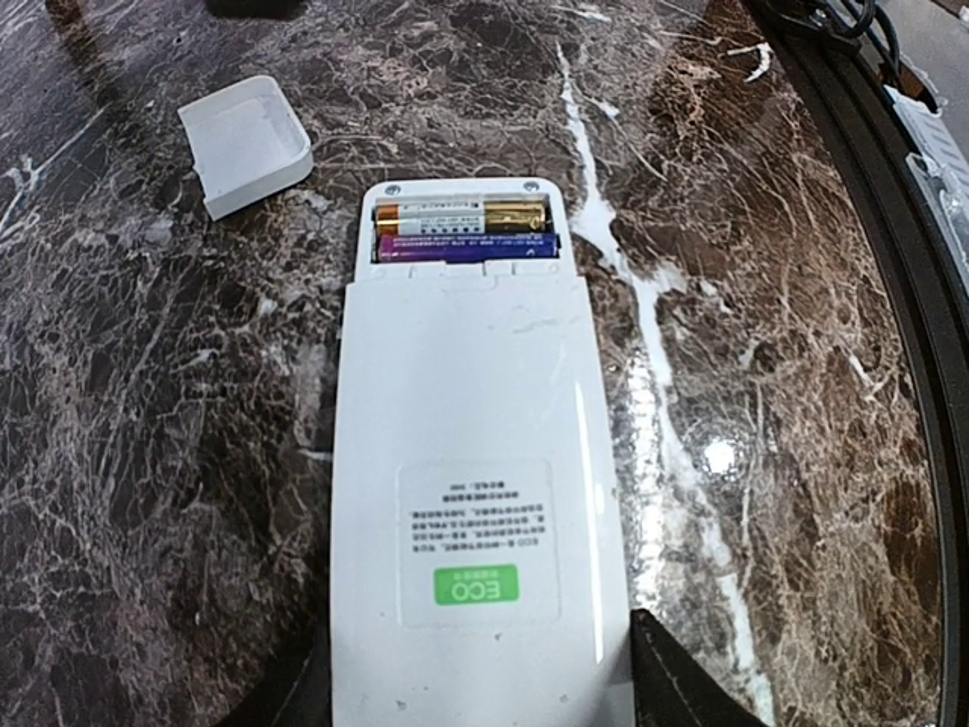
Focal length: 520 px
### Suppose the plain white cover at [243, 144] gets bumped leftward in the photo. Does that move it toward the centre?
No.

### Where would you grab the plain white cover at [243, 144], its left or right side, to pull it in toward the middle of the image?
Right.

